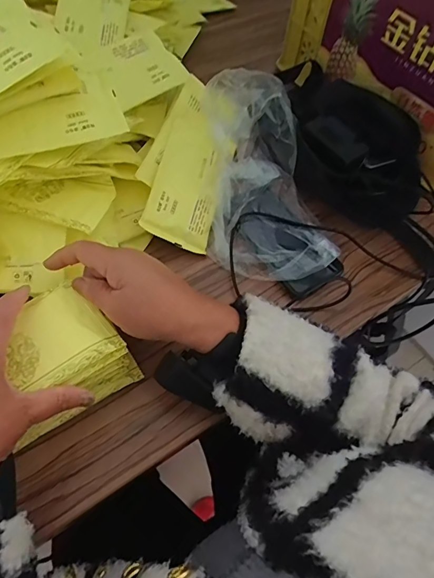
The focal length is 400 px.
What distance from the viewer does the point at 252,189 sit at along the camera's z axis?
503 millimetres

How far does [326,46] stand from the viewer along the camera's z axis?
0.58m

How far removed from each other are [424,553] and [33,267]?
1.244 ft

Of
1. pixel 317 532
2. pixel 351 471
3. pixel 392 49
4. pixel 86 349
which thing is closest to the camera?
pixel 317 532

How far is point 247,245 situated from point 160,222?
10.4cm

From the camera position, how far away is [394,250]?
0.51m

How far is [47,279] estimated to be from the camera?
395 millimetres

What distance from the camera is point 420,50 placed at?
46.8 cm

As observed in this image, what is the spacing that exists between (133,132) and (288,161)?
19.9 cm

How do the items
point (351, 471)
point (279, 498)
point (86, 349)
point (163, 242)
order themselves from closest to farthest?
1. point (351, 471)
2. point (279, 498)
3. point (86, 349)
4. point (163, 242)

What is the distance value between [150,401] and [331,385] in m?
0.17

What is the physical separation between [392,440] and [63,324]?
0.956ft

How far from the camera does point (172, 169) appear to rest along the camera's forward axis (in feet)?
1.52

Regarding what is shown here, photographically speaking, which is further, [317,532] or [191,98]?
[191,98]

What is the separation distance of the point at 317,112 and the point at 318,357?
0.40 metres

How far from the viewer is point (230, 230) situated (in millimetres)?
478

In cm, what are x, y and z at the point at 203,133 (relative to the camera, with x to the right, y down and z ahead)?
(-1.6, -18.8, 48.2)

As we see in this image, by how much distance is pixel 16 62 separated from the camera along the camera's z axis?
1.121ft

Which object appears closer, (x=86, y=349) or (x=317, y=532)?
(x=317, y=532)

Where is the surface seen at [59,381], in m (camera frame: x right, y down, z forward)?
(-0.123, 0.073, 0.311)

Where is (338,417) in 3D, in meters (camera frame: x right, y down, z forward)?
(0.101, 0.106, 0.330)

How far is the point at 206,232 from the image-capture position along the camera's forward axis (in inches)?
18.58

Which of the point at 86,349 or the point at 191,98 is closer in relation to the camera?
the point at 86,349
